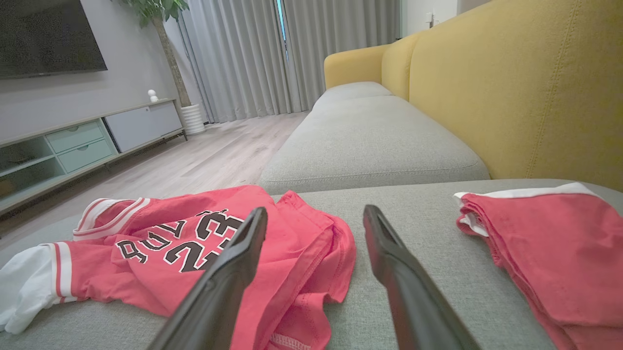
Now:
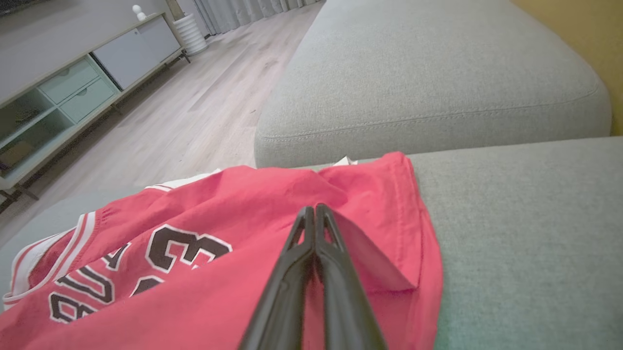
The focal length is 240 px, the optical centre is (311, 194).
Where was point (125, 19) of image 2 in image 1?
[138, 98]
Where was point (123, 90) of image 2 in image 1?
[121, 153]
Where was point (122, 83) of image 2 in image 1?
[122, 147]
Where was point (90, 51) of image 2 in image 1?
[103, 116]
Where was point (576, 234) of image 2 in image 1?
[443, 205]
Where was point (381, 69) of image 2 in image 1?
[350, 146]
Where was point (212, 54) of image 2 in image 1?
[209, 136]
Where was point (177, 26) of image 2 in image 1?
[183, 111]
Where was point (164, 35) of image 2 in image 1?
[169, 116]
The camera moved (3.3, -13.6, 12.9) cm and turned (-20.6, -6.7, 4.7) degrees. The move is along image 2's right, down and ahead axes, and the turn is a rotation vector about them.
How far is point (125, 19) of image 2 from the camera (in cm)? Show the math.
In image 1: (138, 98)
Lens distortion: too large to triangulate
Depth ≈ 215.6 cm
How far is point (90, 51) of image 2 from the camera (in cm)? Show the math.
In image 1: (103, 116)
Lens distortion: too large to triangulate
Depth ≈ 163.0 cm
